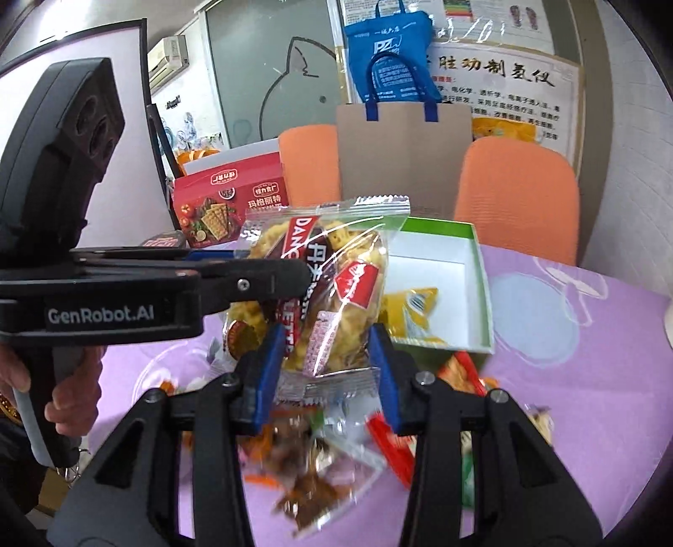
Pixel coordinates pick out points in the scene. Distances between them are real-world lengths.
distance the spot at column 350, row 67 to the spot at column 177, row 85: 149.1 cm
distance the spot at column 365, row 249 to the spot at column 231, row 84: 154.2 cm
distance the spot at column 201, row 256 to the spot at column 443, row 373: 18.4 cm
